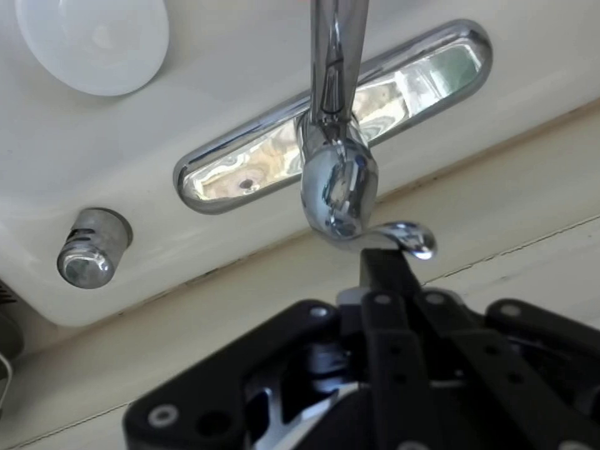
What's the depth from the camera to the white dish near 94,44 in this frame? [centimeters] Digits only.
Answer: 44.7
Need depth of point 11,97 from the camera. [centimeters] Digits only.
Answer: 43.0
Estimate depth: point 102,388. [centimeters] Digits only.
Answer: 38.3
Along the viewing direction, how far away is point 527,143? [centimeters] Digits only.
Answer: 36.4
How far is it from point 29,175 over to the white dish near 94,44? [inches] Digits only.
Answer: 6.0
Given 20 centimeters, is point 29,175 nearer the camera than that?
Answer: No.
